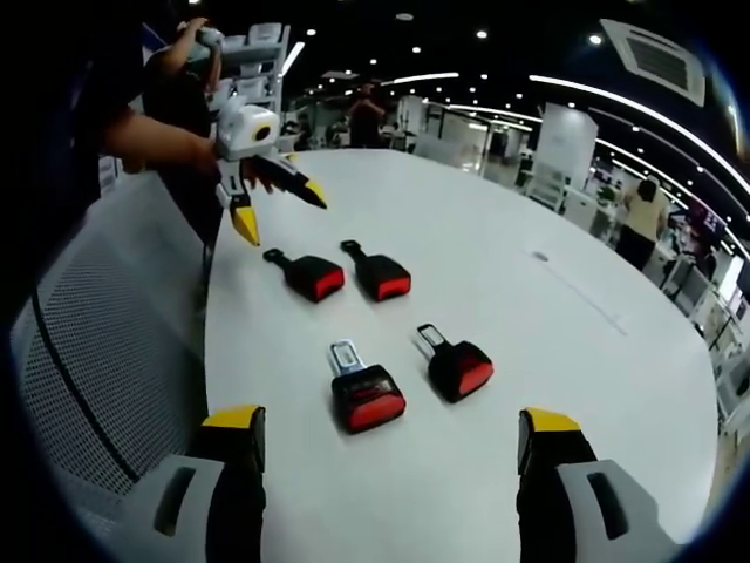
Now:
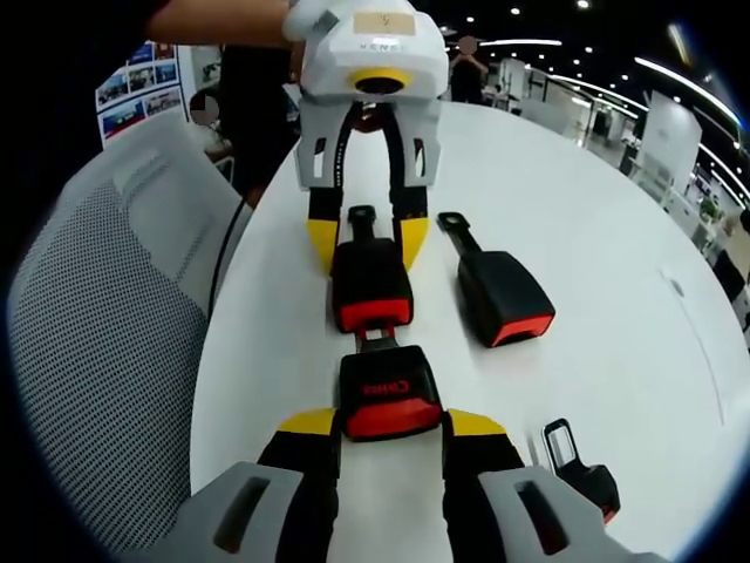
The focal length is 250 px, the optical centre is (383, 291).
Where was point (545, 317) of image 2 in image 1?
[404, 278]
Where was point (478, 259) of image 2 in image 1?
[364, 259]
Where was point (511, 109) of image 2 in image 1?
[408, 145]
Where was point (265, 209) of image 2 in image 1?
[222, 251]
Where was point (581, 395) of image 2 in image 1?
[444, 318]
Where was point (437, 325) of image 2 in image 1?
[347, 296]
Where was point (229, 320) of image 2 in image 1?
[221, 316]
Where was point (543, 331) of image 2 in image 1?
[408, 289]
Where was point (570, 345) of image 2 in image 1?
[431, 296]
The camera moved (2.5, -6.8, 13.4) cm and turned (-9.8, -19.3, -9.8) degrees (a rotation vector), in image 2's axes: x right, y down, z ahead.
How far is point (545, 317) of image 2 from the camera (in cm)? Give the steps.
Same point in image 1: (404, 278)
Lens distortion: too large to triangulate
Depth ≈ 13.4 cm
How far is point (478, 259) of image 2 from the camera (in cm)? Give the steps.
Same point in image 1: (364, 259)
Lens distortion: small
With the camera's turn undone = (364, 259) rotated by (9.8, 19.3, 9.8) degrees = (461, 216)
Parallax in y = 216 - 259 = -43 px
Pixels from centre = 216 - 291 = -75 px
Depth = (focal length * move down - pixels from centre * move ahead) / parallax = (250 * (-6.8) - (-75) * 13.4) / (-43) = (-1700 - (-1005)) / (-43) = -695 / (-43) = 16.2 cm
